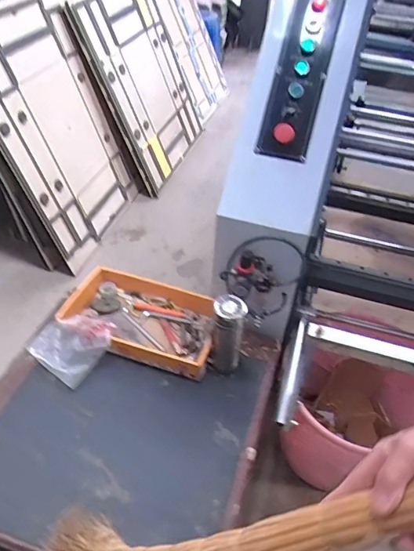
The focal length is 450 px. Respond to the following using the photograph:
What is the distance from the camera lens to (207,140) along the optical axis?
2.365 m

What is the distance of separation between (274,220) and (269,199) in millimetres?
47

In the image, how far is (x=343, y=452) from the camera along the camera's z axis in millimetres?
1034

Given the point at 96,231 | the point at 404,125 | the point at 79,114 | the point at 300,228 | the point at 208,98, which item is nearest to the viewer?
the point at 300,228

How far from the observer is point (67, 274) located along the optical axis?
6.479 feet

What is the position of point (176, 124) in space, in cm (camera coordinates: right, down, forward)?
(-15.1, -74.8, 221.7)

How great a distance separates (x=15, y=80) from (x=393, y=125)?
1253 mm

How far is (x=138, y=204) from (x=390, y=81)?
4.381 ft

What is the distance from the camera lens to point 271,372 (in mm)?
1072

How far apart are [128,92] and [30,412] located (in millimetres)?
1397

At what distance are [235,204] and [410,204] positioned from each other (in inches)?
22.02

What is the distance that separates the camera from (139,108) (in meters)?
1.981

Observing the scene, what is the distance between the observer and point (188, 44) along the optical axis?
221.9 centimetres

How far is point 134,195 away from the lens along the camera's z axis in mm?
2192

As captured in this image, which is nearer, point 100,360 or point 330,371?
point 100,360

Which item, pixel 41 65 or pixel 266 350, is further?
pixel 41 65

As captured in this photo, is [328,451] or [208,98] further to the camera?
[208,98]

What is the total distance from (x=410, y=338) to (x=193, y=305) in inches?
23.09

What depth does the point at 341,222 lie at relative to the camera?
1.981 m

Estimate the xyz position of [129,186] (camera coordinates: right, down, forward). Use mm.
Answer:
(-368, -428, 2159)

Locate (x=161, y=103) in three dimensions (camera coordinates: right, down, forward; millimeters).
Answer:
(-207, -800, 2082)

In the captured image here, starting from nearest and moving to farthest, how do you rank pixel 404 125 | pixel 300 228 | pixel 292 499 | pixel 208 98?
pixel 300 228 < pixel 292 499 < pixel 404 125 < pixel 208 98

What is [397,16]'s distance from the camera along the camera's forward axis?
66.53 inches
